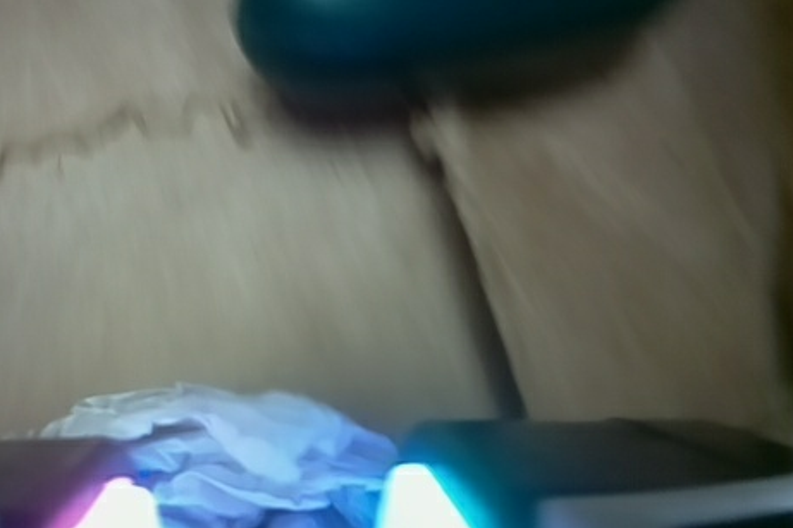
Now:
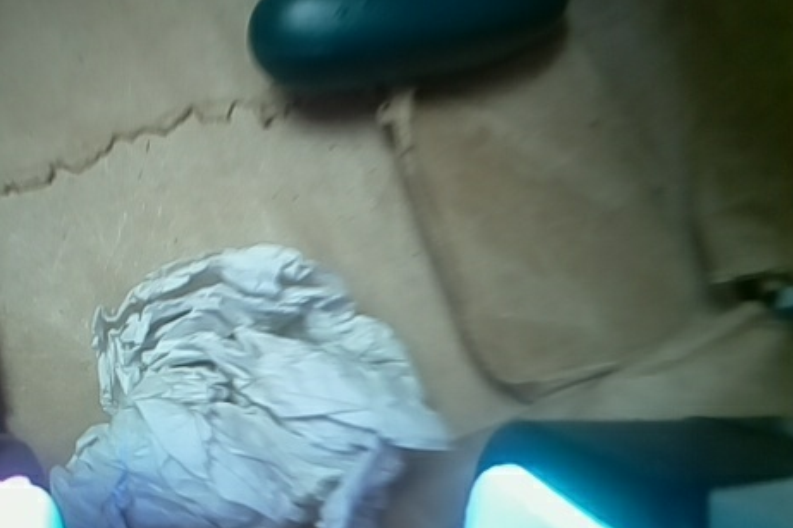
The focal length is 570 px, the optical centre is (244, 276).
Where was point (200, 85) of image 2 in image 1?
[140, 72]
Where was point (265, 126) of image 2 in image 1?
[240, 139]
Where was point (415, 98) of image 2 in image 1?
[461, 109]
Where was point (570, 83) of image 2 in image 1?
[648, 95]
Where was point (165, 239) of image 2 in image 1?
[92, 318]
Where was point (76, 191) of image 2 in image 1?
out of view
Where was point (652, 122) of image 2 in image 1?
[744, 157]
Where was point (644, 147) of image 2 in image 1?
[732, 187]
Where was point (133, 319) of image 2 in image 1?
hidden
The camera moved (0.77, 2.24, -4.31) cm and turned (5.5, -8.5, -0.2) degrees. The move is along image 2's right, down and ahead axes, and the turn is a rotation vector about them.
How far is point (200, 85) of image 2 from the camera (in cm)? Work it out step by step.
Same point in image 1: (140, 72)
Lens distortion: small
With the camera's turn undone = (140, 72) rotated by (-5.5, 8.5, 0.2) degrees = (228, 134)
Parallax in y = 134 − 85 = 49 px
Pixels from centre = 134 − 276 = -142 px
Depth = (focal length × move down − pixels from centre × move ahead) ÷ parallax = (570 × 2.24 − (-142) × (-4.31)) ÷ 49 = (1276.8 − 612.02) ÷ 49 = 664.78 ÷ 49 = 13.6 cm
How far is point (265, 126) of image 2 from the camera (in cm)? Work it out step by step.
Same point in image 1: (240, 139)
Lens distortion: small
With the camera's turn undone = (240, 139) rotated by (-5.5, 8.5, 0.2) degrees = (325, 195)
Parallax in y = 195 − 126 = 69 px
Pixels from centre = 195 − 276 = -81 px
Depth = (focal length × move down − pixels from centre × move ahead) ÷ parallax = (570 × 2.24 − (-81) × (-4.31)) ÷ 69 = (1276.8 − 349.11) ÷ 69 = 927.69 ÷ 69 = 13.4 cm
